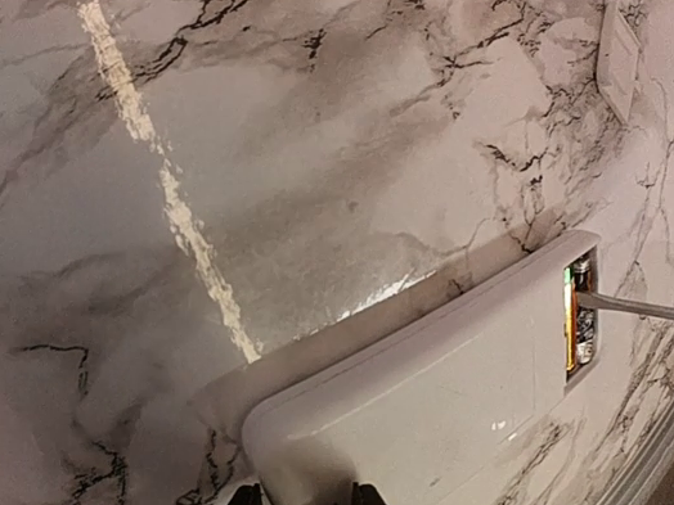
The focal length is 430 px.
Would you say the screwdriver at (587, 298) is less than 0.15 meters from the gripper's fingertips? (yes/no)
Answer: yes
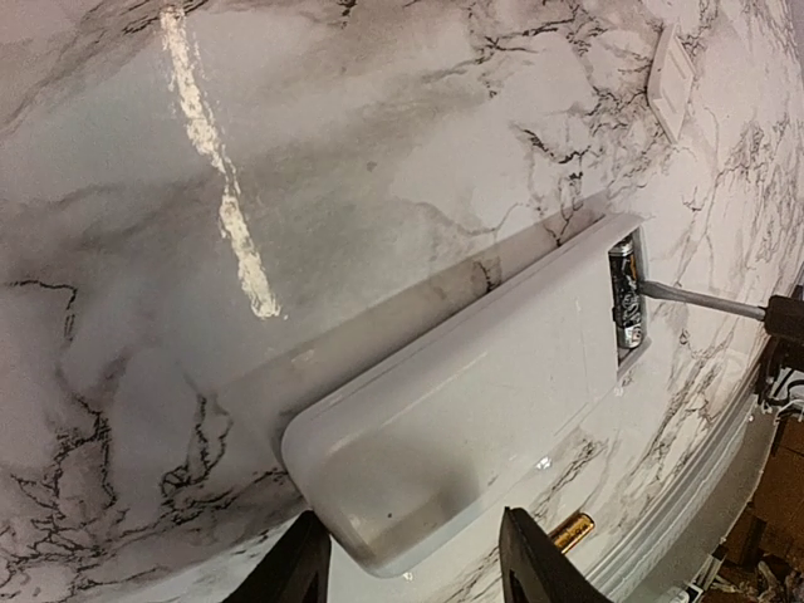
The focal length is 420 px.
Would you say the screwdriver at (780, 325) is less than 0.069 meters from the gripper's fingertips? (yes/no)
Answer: no
